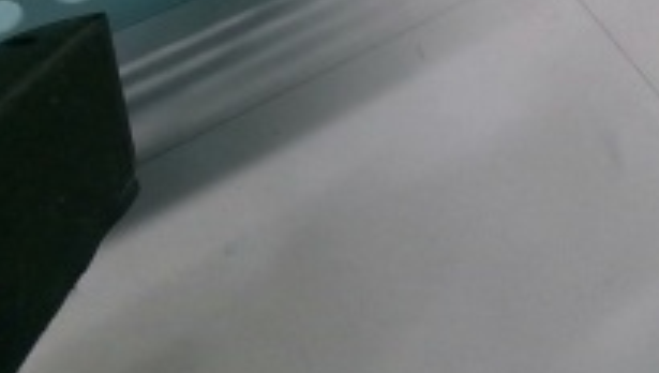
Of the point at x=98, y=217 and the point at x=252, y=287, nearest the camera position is the point at x=98, y=217.
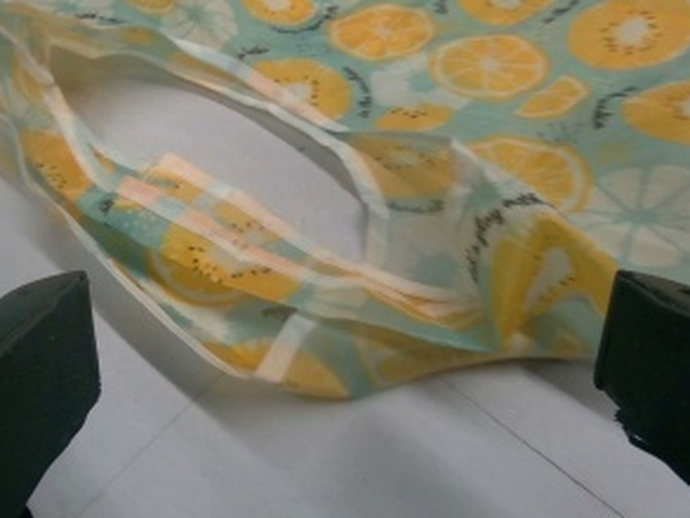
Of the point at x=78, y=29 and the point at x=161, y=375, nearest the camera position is the point at x=161, y=375.
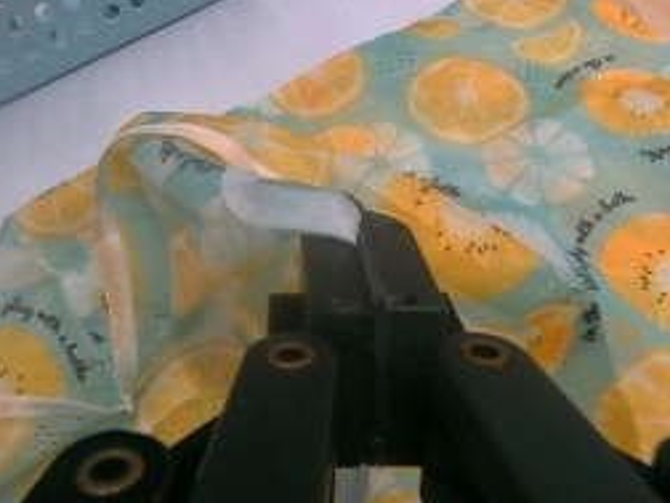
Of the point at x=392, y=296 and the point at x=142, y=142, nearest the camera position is the point at x=392, y=296.
